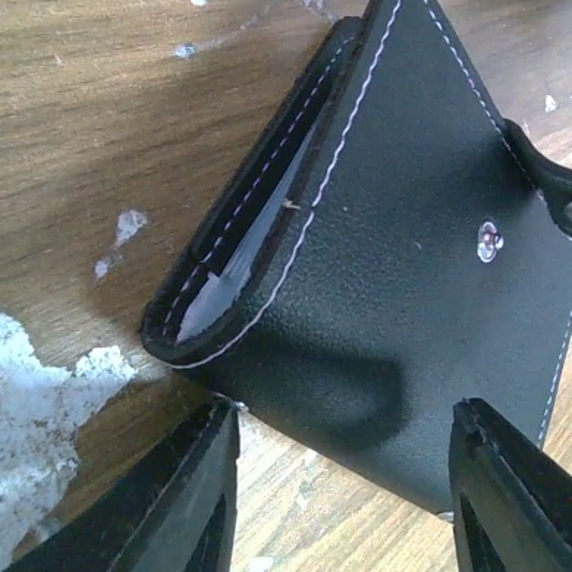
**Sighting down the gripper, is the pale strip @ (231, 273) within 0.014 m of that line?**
No

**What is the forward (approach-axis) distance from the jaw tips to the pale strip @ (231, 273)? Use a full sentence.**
Ignoring sideways offset, the pale strip @ (231, 273) is ahead of the fingertips along the gripper's pointing direction by 0.6 cm.

